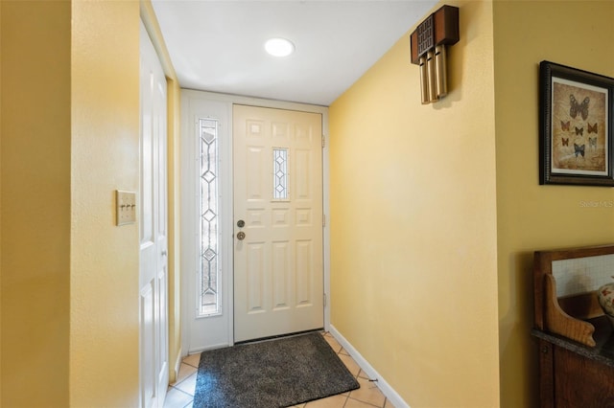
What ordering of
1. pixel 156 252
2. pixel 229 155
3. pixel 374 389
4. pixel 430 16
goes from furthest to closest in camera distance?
pixel 229 155 > pixel 374 389 > pixel 156 252 > pixel 430 16

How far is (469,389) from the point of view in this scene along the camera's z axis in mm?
1131

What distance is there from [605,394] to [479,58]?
1305 mm

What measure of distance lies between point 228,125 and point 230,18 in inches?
40.0

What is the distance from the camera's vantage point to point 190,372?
194 cm

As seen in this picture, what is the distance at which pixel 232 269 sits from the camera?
2.31 metres

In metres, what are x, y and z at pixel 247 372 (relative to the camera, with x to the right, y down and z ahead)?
(-0.45, 1.28, 1.92)

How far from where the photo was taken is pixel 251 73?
1945 mm

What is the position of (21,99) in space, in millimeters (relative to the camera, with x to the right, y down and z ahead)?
(-614, -226, 547)

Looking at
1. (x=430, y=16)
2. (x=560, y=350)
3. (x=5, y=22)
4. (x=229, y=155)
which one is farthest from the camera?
(x=229, y=155)

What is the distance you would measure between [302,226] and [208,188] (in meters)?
0.95

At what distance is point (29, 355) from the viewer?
1.78 ft

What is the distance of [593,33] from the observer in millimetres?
1201

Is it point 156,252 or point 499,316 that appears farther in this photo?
point 156,252

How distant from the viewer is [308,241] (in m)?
2.55

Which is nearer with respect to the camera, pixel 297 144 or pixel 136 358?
pixel 136 358

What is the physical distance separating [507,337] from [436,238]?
1.58 feet

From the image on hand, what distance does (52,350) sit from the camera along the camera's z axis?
21.7 inches

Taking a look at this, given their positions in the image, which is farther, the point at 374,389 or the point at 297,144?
the point at 297,144

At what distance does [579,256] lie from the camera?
1.10 meters

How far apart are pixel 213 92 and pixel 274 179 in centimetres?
94

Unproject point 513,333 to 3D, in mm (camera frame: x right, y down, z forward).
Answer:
(845, 531, 1038)

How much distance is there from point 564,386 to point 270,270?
1974 mm
